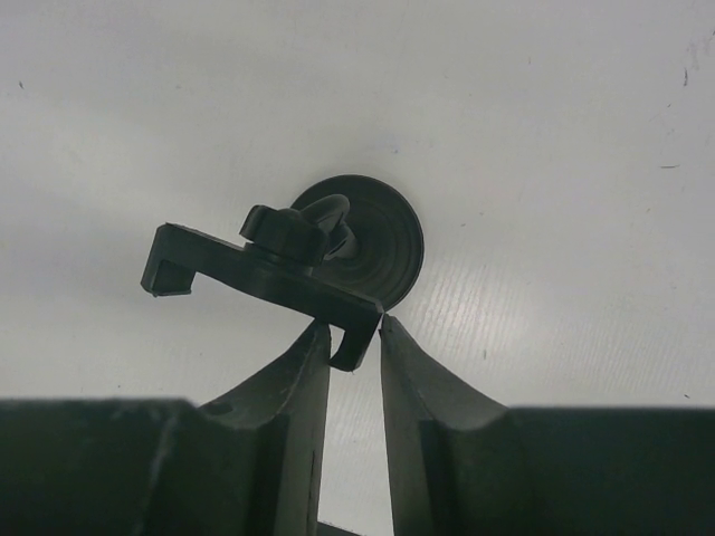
Which one is farther, camera-wise: the spot at pixel [306, 218] or the spot at pixel [288, 63]? Answer in a sentence.
Answer:
Measured from the camera, the farther of the spot at pixel [306, 218] and the spot at pixel [288, 63] is the spot at pixel [288, 63].
For this image, is the spot at pixel [602, 132] less than 20 cm away from the camera? (Y/N)
Answer:
N
How far does the spot at pixel [418, 45] lie from the point of view of this shot? Answer in a sentence.
Answer:
The spot at pixel [418, 45] has a depth from the camera of 34.0 cm.
Need depth of the spot at pixel [73, 65] from the camera. Answer in a sentence.
Answer:
From the viewpoint of this photo, the spot at pixel [73, 65] is 35.8 cm away.
Determine the distance from the spot at pixel [306, 218] to the spot at pixel [501, 108]. Answer in a sentence.
Answer:
The spot at pixel [306, 218] and the spot at pixel [501, 108] are 25.2 cm apart.
The spot at pixel [501, 108] is less than 70 cm from camera, true? (Y/N)
Answer:
Y
Is it more than 20 cm from the camera to the spot at pixel [656, 392]? (Y/N)
Answer:
Y
Report the point-to-point distance between the spot at pixel [656, 392] and the spot at pixel [73, 65]. Answer in a sentence.
Answer:
The direct distance between the spot at pixel [656, 392] and the spot at pixel [73, 65] works out to 53.4 cm.
